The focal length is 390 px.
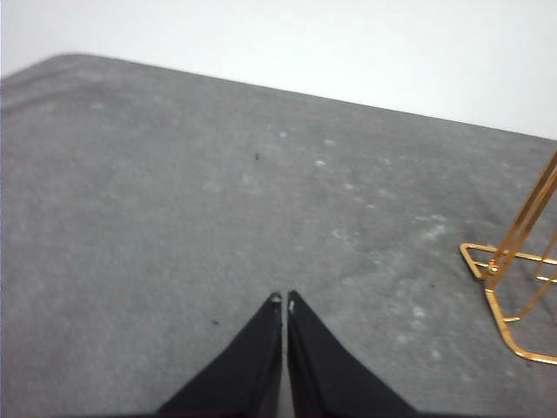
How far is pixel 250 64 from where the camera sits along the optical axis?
680mm

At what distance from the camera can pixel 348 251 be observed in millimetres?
346

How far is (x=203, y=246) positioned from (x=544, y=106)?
684 mm

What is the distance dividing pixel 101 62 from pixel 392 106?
0.503 meters

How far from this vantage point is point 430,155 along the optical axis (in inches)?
22.43

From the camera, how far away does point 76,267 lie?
0.277 m

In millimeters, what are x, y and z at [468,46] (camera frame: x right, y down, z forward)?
(300, -267, 651)

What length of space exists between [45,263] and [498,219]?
17.38 inches

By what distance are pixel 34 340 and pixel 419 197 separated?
0.386m

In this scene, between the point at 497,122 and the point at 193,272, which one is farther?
the point at 497,122

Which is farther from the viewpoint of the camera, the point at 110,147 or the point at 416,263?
the point at 110,147

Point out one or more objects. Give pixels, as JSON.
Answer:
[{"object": "cupholder", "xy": [513, 270]}]

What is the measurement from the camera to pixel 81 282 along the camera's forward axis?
267 mm

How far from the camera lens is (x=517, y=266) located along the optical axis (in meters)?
0.377

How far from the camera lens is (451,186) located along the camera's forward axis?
496 millimetres

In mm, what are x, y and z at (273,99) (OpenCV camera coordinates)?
(-19, -181, 653)

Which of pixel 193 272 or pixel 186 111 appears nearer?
pixel 193 272

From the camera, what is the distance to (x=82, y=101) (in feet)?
1.678
